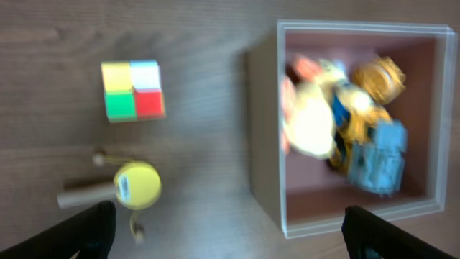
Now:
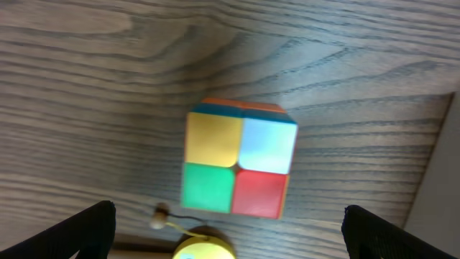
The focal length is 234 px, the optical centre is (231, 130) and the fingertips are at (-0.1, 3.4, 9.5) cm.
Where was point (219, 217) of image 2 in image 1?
[140, 147]
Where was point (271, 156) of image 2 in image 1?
[148, 80]
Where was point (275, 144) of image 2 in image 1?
[149, 74]
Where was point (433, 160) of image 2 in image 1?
[252, 84]
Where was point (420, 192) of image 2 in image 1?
[252, 103]
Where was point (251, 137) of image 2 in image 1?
[136, 72]
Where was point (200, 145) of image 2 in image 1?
[111, 81]
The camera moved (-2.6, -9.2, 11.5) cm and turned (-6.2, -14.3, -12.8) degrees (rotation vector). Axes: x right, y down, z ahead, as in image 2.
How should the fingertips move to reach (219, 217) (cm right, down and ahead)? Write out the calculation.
Match in image 1: (140, 147)
Lens distortion: small
Without the rotation = (140, 147) rotated by (6.2, 14.3, 12.8) degrees = (203, 108)
Parallax in y = 108 - 217 = -109 px
Pixels from centre = 108 - 130 = -22 px
Depth = (focal length * move down - pixels from centre * move ahead) / parallax = (234 * (-9.2) - (-22) * 11.5) / (-109) = (-2152.8 - (-253)) / (-109) = -1899.8 / (-109) = 17.4 cm
Right of the camera = (x - centre x) * depth / focal length = (219 - 231) * 17.4 / 234 = -0.9 cm
Down from the camera = (y - centre y) * depth / focal length = (217 - 130) * 17.4 / 234 = 6.5 cm
From the fingertips = (right, down, depth) - fingertips = (-0.9, 6.5, 17.4) - (-0.1, 3.4, 9.5) = (-0.8, 3.1, 7.9) cm
Between the fingers? no
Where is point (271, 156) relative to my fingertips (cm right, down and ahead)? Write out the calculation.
Match in image 1: (148, 80)
Lens distortion: small
Without the rotation = (148, 80) rotated by (6.2, 14.3, 12.8) degrees = (223, 45)
Parallax in y = 45 - 156 = -111 px
Pixels from centre = 45 - 130 = -85 px
Depth = (focal length * move down - pixels from centre * move ahead) / parallax = (234 * (-9.2) - (-85) * 11.5) / (-111) = (-2152.8 - (-977.5)) / (-111) = -1175.3 / (-111) = 10.6 cm
Right of the camera = (x - centre x) * depth / focal length = (271 - 231) * 10.6 / 234 = 1.8 cm
Down from the camera = (y - centre y) * depth / focal length = (156 - 130) * 10.6 / 234 = 1.2 cm
From the fingertips = (right, down, depth) - fingertips = (1.8, 1.2, 10.6) - (-0.1, 3.4, 9.5) = (1.9, -2.2, 1.1) cm
Between the fingers? no
